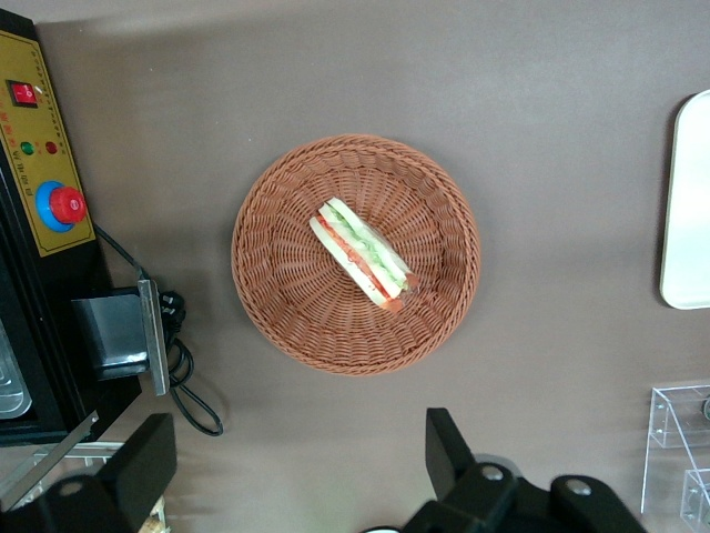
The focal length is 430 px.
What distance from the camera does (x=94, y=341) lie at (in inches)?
20.61

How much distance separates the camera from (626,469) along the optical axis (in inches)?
25.26

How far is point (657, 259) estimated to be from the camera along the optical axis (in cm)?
54.6

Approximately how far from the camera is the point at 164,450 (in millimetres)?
137

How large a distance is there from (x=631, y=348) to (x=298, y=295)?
0.46 metres

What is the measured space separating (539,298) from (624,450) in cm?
28.3

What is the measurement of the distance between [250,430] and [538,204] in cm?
51.5

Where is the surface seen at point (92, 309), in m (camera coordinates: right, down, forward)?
(-0.316, 0.044, 0.509)

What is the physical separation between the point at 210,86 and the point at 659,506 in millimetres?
874

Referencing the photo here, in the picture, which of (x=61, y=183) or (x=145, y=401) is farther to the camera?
(x=145, y=401)

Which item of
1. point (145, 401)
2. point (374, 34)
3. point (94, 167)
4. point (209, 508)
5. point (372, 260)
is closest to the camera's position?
point (372, 260)

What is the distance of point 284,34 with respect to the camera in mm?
487

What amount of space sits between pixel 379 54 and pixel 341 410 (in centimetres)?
47.3

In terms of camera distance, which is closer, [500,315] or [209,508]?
[500,315]

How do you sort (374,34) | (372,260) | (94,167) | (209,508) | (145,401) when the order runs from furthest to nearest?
(209,508) > (145,401) > (94,167) > (374,34) > (372,260)

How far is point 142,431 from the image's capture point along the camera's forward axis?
0.13 m

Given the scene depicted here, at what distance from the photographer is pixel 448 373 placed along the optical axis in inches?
23.79

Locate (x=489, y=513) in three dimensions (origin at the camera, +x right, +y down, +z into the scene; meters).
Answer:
(0.027, 0.050, 0.088)

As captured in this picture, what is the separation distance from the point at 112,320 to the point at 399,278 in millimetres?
354

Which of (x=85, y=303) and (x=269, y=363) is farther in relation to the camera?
(x=269, y=363)

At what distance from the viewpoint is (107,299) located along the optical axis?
509 mm

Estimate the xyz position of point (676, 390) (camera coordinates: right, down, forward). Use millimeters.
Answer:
(446, 166, 600)

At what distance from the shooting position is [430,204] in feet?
1.70
